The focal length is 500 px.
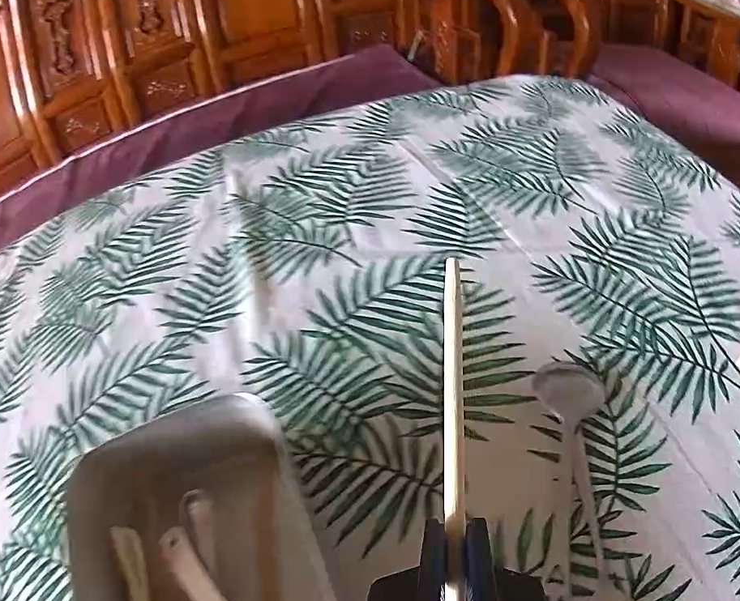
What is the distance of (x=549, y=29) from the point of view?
768mm

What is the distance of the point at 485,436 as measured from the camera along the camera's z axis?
256 mm

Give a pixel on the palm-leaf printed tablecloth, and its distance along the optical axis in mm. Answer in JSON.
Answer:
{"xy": [311, 313], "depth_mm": 340}

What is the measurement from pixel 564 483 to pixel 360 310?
17.4 centimetres

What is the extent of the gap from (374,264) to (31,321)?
33.0cm

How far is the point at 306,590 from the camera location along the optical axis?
207mm

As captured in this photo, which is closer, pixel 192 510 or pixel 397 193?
pixel 192 510

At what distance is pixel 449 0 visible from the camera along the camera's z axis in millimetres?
816

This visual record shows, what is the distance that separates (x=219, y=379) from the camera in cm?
31.0

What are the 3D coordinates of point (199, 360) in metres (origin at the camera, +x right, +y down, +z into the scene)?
(-0.116, 0.036, 0.324)

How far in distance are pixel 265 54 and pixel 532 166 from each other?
0.868 meters

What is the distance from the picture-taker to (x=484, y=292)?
335mm

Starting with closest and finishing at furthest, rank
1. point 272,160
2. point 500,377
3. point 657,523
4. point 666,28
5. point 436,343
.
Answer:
point 657,523, point 500,377, point 436,343, point 272,160, point 666,28

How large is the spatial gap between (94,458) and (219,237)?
0.795ft

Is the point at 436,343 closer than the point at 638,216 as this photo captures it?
Yes

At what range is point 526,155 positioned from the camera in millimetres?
472

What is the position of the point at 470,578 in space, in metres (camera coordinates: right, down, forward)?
(0.019, 0.054, 0.085)

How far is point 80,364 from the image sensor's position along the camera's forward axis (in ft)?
1.125
